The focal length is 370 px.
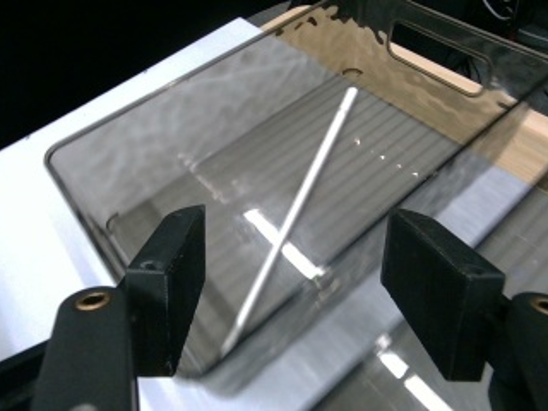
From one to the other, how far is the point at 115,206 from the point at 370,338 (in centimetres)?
18.9

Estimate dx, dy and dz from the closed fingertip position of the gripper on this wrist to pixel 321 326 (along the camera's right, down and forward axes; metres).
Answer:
(0.023, 0.061, 0.103)

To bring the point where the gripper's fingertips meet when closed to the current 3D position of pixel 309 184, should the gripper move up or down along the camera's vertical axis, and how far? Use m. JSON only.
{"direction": "up", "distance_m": 0.024}

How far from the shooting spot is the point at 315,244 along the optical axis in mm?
246

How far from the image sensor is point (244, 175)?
280 mm

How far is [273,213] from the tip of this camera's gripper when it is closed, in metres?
0.15

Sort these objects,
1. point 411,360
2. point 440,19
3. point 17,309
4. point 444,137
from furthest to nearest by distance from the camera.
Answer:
point 444,137, point 440,19, point 17,309, point 411,360

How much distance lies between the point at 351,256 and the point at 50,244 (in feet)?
0.71

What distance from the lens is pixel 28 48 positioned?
35.6cm

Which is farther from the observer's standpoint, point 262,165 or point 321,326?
point 262,165

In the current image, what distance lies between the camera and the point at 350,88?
327 millimetres

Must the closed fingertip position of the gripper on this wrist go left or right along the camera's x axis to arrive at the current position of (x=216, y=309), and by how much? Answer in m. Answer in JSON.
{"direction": "left", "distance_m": 0.039}

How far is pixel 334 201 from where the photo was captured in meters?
0.26

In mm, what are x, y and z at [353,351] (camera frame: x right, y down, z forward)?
(44, 81, 206)

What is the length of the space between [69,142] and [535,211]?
0.29 metres

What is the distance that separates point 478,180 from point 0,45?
1.421 feet

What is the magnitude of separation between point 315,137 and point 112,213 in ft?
0.54

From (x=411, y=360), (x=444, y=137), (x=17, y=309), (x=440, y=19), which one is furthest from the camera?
(x=444, y=137)

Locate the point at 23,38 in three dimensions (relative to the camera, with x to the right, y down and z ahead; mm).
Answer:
(-246, -164, 352)

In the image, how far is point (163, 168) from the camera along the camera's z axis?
26.9 cm

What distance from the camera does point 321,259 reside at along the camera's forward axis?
0.786 ft

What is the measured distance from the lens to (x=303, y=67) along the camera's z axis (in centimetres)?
30.6

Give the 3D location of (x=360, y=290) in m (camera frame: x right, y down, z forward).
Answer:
(0.052, 0.051, 0.226)

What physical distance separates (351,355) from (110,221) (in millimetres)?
183

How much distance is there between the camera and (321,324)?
21.6cm

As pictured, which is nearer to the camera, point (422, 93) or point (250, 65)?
point (250, 65)
